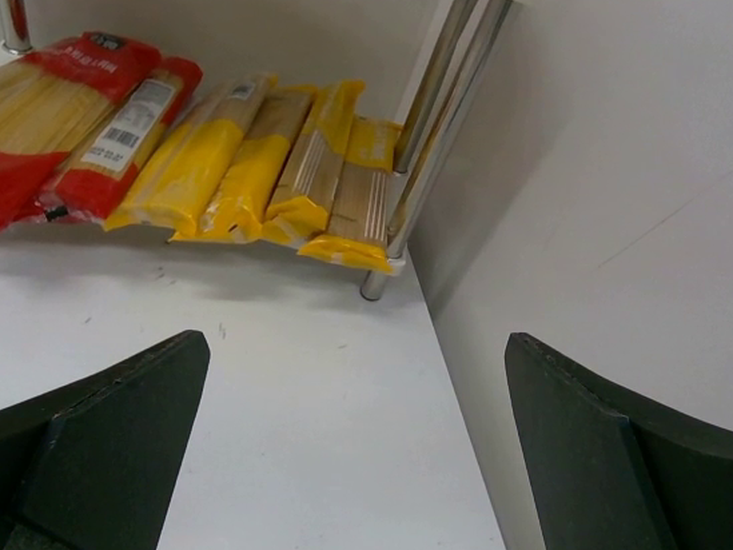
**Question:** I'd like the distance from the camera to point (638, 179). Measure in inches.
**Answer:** About 15.0 inches

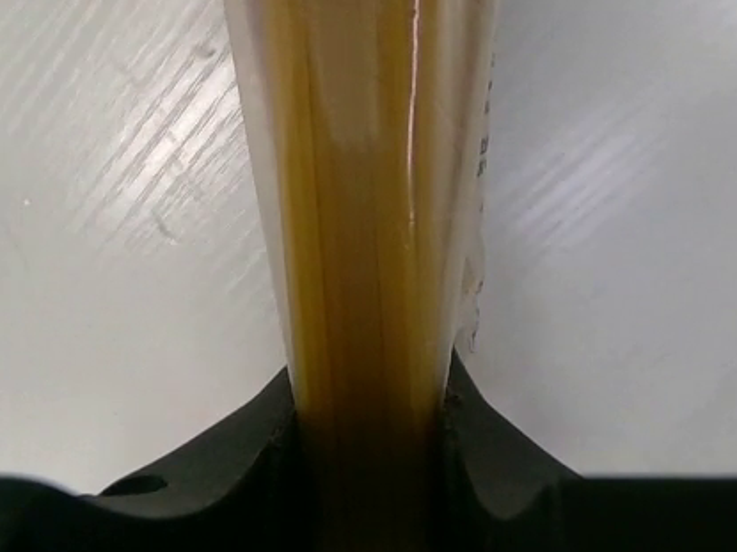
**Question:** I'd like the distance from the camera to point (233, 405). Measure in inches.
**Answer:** About 8.8 inches

